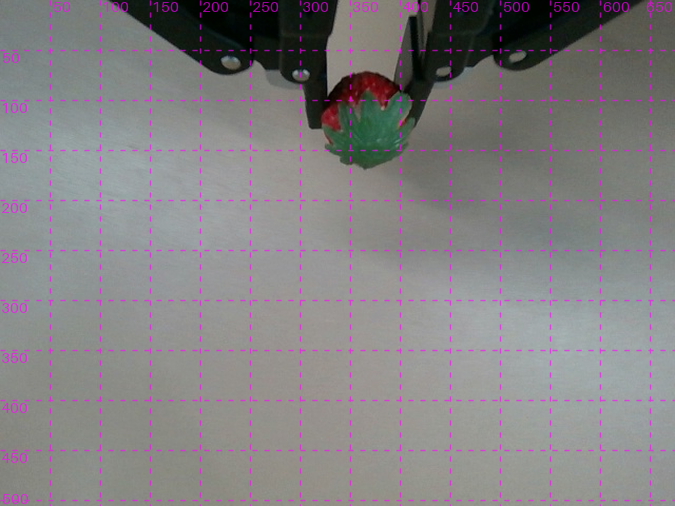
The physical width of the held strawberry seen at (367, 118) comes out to 3.3 cm.
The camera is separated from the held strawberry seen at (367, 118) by 13.6 cm.
